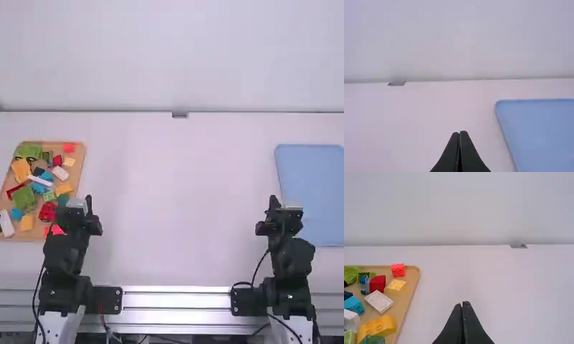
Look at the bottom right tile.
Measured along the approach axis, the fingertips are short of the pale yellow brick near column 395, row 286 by 20.5 cm.
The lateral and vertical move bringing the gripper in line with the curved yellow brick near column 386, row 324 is 13.9 cm left and 14.8 cm down.
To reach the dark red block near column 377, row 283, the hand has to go left.
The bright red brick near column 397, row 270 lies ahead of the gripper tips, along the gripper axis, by 26.3 cm.
